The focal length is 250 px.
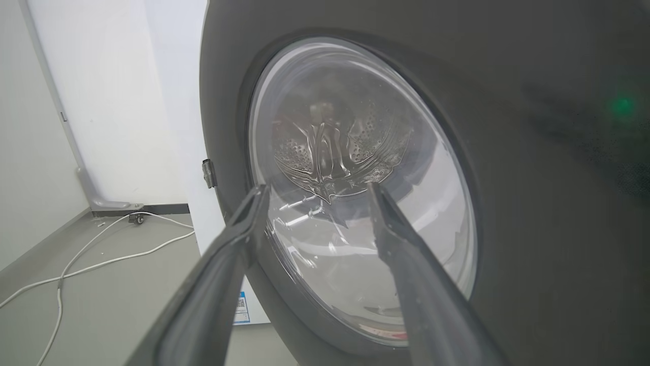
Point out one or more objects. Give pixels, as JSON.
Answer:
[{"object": "door", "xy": [532, 203]}]

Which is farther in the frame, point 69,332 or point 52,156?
point 52,156

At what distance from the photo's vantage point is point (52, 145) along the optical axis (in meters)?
0.886

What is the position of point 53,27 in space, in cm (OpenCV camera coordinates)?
(-91.7, -50.6, 79.0)

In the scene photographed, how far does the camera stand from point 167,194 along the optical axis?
1.108m

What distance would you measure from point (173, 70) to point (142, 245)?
865 millimetres

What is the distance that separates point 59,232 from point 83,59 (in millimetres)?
658

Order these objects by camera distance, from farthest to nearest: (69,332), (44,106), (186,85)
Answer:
(44,106)
(69,332)
(186,85)

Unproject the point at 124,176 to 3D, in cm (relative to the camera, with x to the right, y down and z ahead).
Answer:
(-84.6, 0.0, 105.1)

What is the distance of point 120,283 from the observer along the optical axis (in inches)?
30.74

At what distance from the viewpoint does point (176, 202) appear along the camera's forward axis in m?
1.130

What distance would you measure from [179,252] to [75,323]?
329mm

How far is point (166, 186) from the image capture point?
1.089m

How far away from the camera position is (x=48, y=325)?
639 millimetres

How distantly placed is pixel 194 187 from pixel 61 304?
0.704 m

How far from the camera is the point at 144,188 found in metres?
1.085

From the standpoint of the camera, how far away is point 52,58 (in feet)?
2.734

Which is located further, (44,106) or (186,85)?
(44,106)
